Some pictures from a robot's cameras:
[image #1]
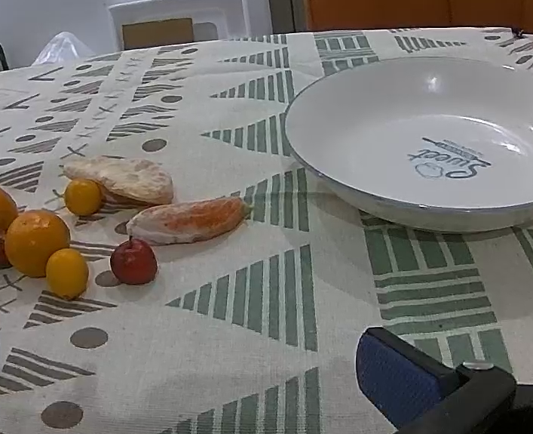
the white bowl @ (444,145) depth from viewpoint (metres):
0.368
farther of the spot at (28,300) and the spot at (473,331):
spot at (28,300)
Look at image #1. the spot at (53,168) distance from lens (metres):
0.398
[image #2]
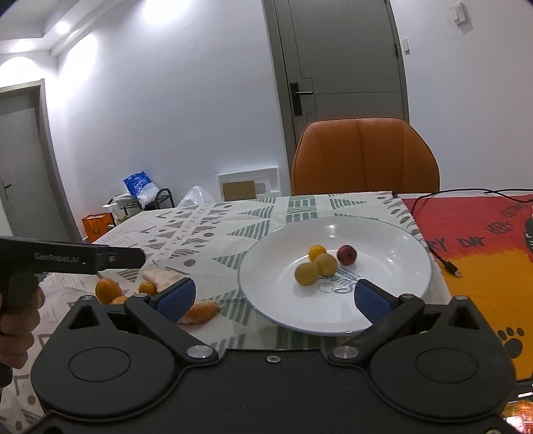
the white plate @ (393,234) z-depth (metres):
0.284
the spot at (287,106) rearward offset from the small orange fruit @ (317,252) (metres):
1.248
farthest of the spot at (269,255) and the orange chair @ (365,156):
orange chair @ (365,156)
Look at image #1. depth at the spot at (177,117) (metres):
0.447
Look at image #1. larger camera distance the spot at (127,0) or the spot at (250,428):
spot at (127,0)
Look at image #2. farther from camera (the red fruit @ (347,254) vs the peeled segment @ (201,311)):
red fruit
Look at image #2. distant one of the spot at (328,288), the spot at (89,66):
spot at (89,66)
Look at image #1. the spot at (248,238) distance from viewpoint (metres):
0.313
